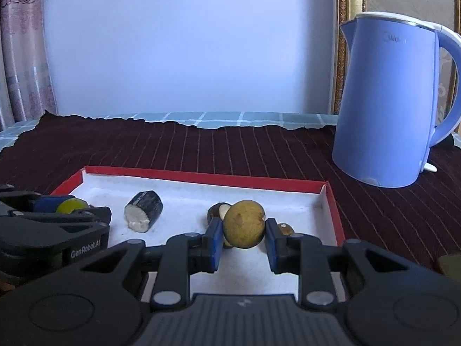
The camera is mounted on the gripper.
What distance is there between the dull tan fruit at (244, 223) and the blue kettle at (389, 95), in inches?
About 10.5 inches.
How much distance separates the camera from the blue kettle, in inches?
That's 11.2 inches.
Width of the dull tan fruit please. Answer in inches.
It's about 0.8 inches across.
Camera-to-dull tan fruit range, in inches?
I'd estimate 5.0 inches.
